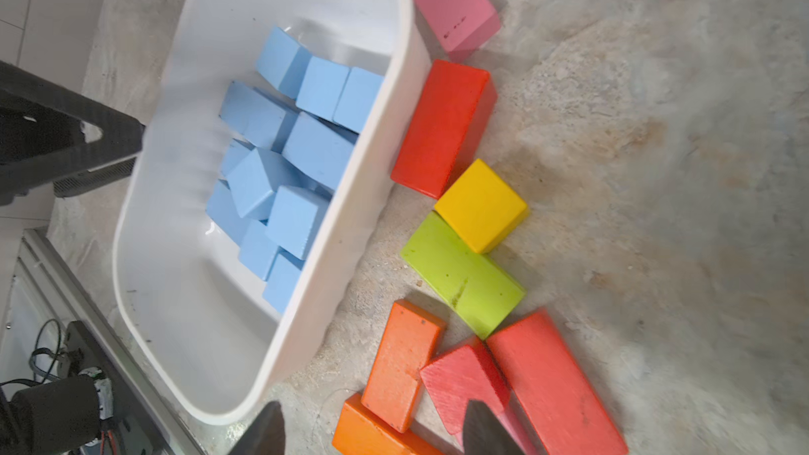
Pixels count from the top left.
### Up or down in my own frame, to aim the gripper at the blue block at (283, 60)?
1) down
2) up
2)

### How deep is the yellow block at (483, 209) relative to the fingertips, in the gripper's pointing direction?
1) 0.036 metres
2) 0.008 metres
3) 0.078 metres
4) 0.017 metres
3)

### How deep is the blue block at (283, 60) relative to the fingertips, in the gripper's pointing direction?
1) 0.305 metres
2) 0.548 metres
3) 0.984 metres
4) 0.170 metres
4)

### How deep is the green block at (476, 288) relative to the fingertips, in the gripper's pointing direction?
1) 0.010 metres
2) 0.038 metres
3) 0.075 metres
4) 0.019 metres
3)

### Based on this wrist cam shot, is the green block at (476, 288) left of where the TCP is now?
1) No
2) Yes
1)

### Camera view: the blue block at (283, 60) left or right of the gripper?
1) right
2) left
2)

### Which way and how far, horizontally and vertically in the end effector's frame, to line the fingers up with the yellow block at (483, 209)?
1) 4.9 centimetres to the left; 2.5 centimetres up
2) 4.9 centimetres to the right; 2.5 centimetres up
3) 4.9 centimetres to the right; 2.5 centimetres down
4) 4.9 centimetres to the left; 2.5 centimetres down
2)

